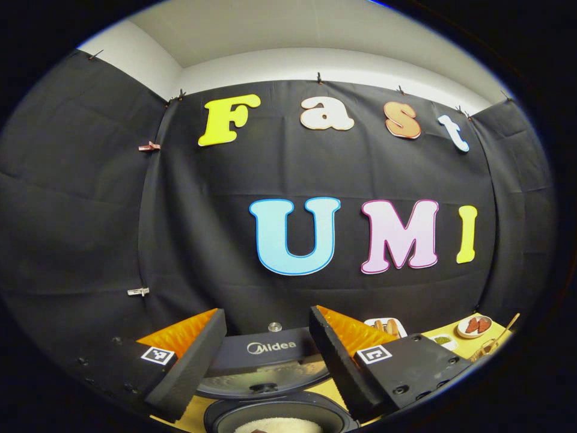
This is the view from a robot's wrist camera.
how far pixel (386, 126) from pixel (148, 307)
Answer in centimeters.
138.8 cm
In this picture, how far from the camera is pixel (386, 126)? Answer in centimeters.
71.2 cm
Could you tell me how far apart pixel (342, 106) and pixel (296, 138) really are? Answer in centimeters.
31.6 cm
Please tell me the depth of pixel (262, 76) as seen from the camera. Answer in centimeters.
79.4 cm
